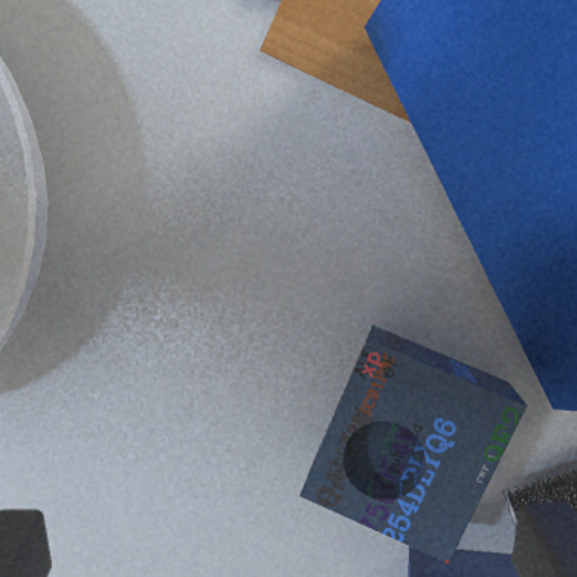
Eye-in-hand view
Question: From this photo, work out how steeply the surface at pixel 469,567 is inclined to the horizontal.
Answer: 90 degrees.

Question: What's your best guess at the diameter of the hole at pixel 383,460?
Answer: 0.03 meters.

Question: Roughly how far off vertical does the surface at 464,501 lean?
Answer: 90 degrees.

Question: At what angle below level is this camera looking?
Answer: 80 degrees.

